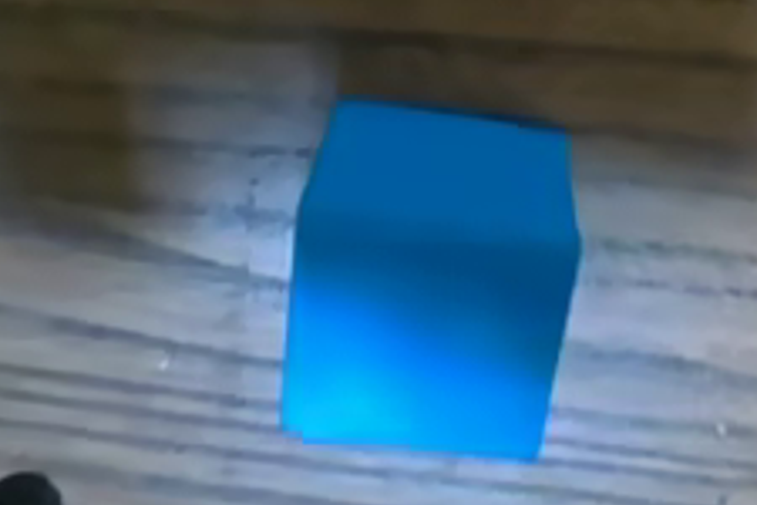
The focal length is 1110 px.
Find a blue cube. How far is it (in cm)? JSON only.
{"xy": [439, 217], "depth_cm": 10.3}
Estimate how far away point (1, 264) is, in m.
0.130
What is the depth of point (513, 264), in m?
0.102
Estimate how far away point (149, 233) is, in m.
0.129
